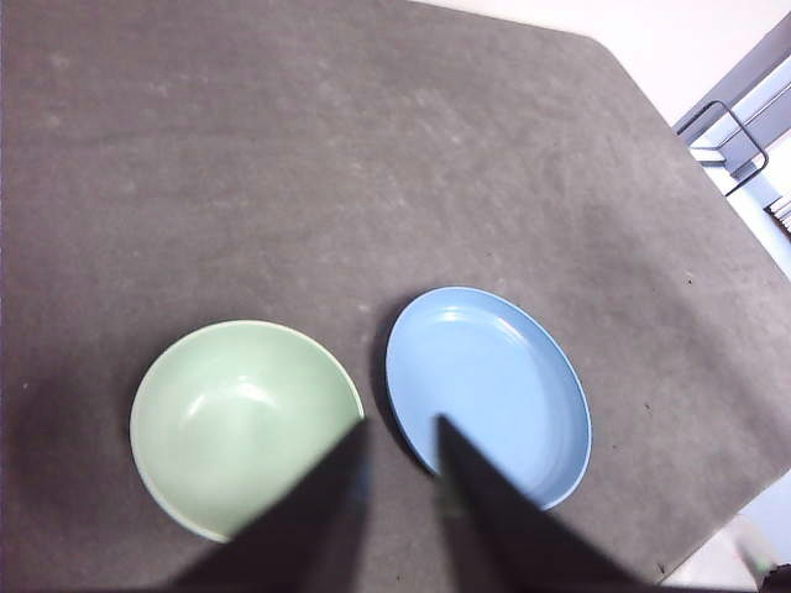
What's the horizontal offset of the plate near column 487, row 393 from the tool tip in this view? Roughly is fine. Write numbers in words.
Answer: seventy-two millimetres right
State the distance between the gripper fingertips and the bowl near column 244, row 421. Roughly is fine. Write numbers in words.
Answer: two hundred eighty-seven millimetres
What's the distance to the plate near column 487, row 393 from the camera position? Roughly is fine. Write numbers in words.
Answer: four hundred ninety-three millimetres
